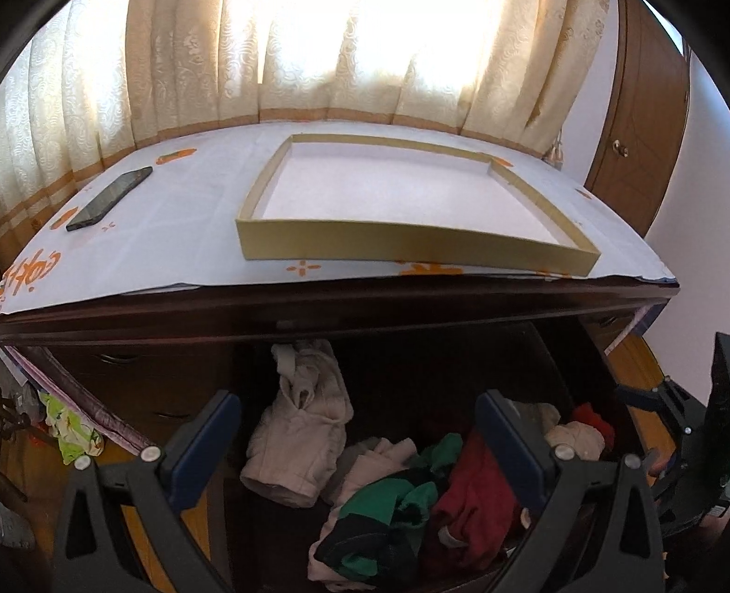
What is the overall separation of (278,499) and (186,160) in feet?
1.470

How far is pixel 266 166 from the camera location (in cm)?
22.9

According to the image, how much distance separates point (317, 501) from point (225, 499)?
0.251ft

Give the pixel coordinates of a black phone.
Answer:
(110, 204)

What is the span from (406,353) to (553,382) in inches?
8.16

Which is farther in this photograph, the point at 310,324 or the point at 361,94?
the point at 361,94

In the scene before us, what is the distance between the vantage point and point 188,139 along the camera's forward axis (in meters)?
0.447

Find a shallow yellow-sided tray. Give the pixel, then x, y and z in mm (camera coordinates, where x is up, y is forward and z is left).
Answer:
(412, 245), at (31, 173, -29)

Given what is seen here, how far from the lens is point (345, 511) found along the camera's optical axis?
132 mm

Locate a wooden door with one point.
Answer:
(643, 134)

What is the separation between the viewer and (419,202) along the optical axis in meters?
0.251

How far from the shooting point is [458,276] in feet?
0.599

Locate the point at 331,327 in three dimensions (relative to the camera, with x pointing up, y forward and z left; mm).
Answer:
(-20, 184, 22)

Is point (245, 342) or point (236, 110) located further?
point (236, 110)

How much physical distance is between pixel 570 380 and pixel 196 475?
39.7 centimetres

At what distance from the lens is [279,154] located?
273mm

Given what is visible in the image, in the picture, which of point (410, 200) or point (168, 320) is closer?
point (168, 320)

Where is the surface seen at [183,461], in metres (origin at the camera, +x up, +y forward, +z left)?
(-0.045, 0.056, 0.050)

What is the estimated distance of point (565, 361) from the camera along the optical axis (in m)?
0.300

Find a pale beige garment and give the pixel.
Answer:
(300, 440)

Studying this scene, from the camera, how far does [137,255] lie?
164 millimetres
